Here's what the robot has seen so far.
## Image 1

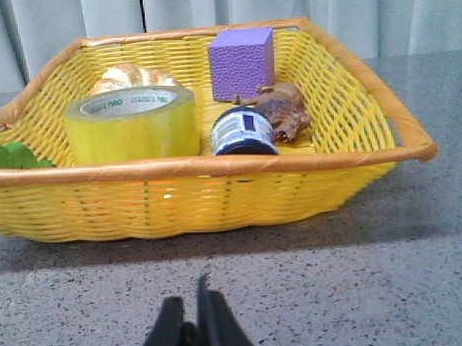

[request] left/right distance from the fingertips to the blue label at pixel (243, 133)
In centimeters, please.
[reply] 3 centimetres to the right
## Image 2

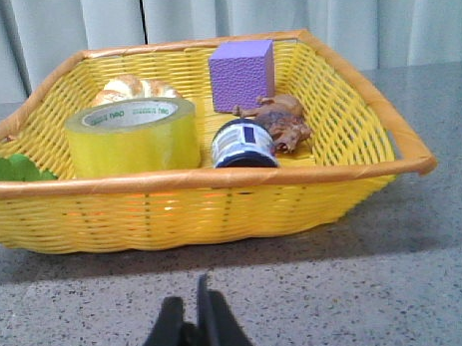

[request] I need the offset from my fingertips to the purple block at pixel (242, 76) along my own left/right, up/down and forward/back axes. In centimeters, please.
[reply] 5 centimetres to the right, 1 centimetre up and 43 centimetres forward
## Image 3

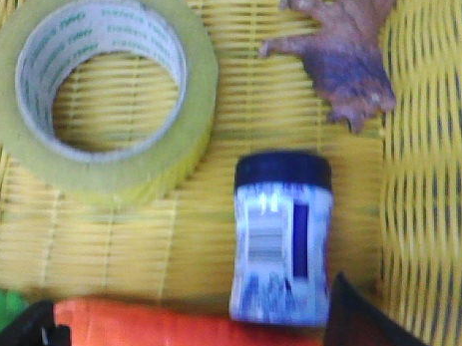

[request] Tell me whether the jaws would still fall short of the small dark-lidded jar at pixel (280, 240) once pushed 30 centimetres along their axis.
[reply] no
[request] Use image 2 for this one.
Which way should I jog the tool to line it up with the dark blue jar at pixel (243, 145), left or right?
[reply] right
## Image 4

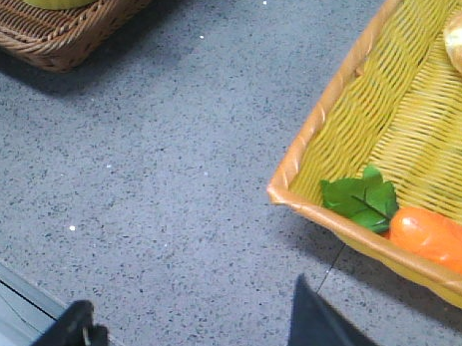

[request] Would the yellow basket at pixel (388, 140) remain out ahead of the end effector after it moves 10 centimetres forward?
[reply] yes
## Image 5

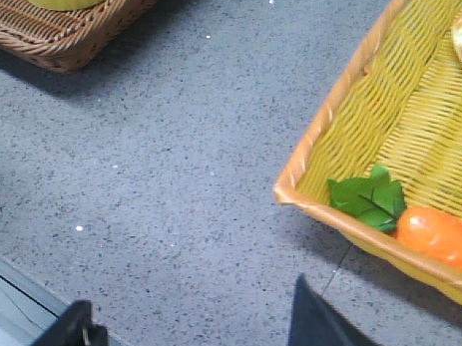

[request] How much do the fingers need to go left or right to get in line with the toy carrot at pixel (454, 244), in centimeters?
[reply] 16 centimetres to the right
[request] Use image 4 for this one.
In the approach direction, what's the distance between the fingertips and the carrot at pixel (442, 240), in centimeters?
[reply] 18 centimetres
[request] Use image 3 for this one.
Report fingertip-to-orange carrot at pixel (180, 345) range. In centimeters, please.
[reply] 12 centimetres
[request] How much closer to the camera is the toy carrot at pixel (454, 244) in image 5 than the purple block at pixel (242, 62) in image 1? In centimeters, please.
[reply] 20 centimetres
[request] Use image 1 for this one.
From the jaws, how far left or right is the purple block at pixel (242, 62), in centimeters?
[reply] 5 centimetres to the right
